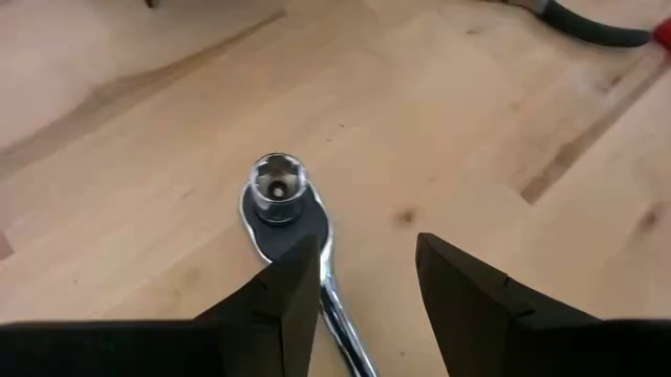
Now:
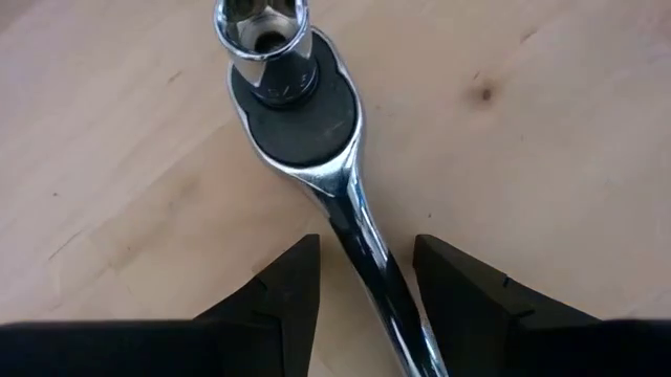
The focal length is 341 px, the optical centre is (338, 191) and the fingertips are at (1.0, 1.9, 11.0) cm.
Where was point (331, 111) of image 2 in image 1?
[311, 227]
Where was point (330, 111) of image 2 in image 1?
[310, 227]
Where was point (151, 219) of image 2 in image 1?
[158, 301]
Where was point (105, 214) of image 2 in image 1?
[117, 298]
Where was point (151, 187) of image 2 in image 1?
[160, 277]
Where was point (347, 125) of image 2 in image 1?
[322, 235]
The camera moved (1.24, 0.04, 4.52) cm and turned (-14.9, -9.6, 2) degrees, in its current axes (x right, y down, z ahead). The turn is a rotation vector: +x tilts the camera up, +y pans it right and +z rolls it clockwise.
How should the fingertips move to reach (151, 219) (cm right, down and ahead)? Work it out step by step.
Same point in image 1: (158, 301)
Lens distortion: small
Without the rotation = (158, 301) rotated by (14.9, 9.6, -2) degrees = (234, 209)
Parallax in x = 234 - 151 = 83 px
Pixels from centre = 234 - 338 = -104 px
Depth = (focal length × move right - pixels from centre × move ahead) / parallax = (341 × 1.24 - (-104) × 4.52) / 83 = (422.84 - (-470.08)) / 83 = 892.92 / 83 = 10.8 cm
Right of the camera = (x - centre x) × depth / focal length = (151 - 338) × 10.8 / 341 = -5.9 cm
Down from the camera = (y - centre y) × depth / focal length = (219 - 191) × 10.8 / 341 = 0.9 cm
From the fingertips = (right, down, depth) - fingertips = (-5.9, 0.9, 10.8) - (1.0, 1.9, 11.0) = (-6.9, -1.0, -0.2) cm
Is that point where the fingertips would close? no
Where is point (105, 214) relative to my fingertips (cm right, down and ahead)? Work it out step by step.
Same point in image 1: (117, 298)
Lens distortion: small
Without the rotation = (117, 298) rotated by (14.9, 9.6, -2) degrees = (200, 207)
Parallax in x = 200 - 105 = 95 px
Pixels from centre = 200 - 338 = -138 px
Depth = (focal length × move right - pixels from centre × move ahead) / parallax = (341 × 1.24 - (-138) × 4.52) / 95 = (422.84 - (-623.76)) / 95 = 1046.6 / 95 = 11.0 cm
Right of the camera = (x - centre x) × depth / focal length = (105 - 338) × 11.0 / 341 = -7.5 cm
Down from the camera = (y - centre y) × depth / focal length = (214 - 191) × 11.0 / 341 = 0.7 cm
From the fingertips = (right, down, depth) - fingertips = (-7.5, 0.7, 11.0) - (1.0, 1.9, 11.0) = (-8.5, -1.2, 0.0) cm
Is that point where the fingertips would close? no
